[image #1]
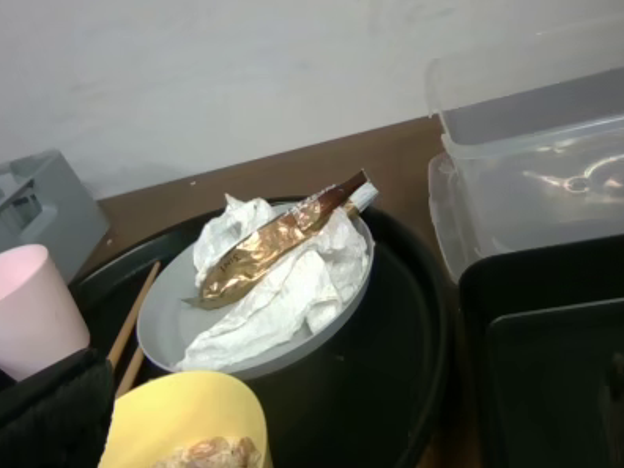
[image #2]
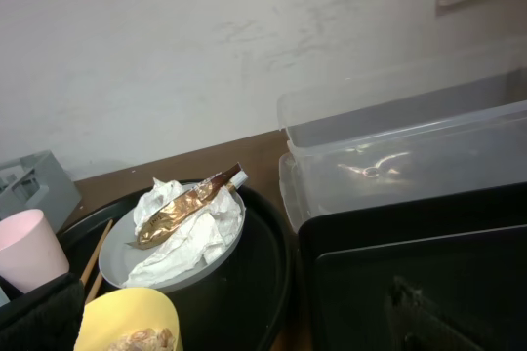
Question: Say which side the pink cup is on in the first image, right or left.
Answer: left

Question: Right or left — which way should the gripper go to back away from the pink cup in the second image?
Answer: right

